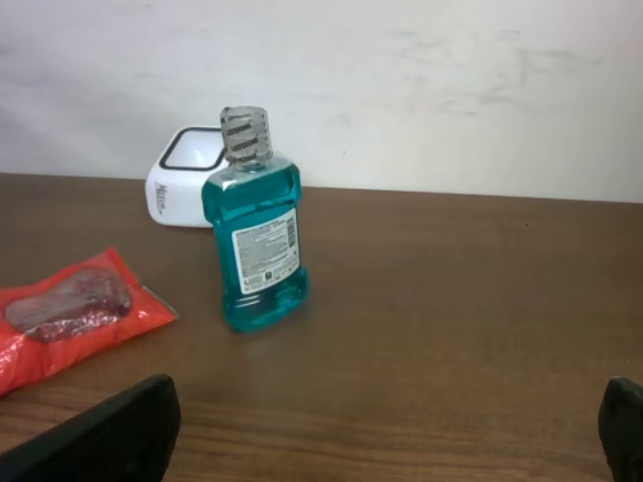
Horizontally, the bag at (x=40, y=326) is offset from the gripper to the left.
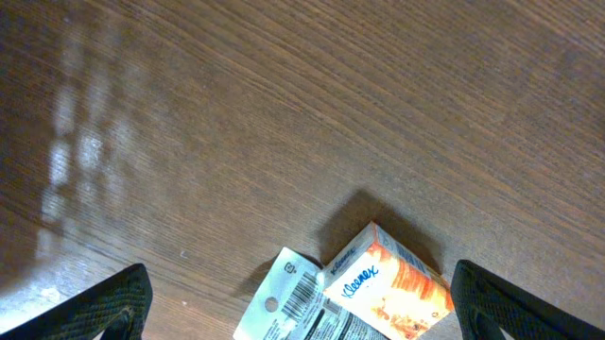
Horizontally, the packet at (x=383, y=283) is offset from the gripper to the right.
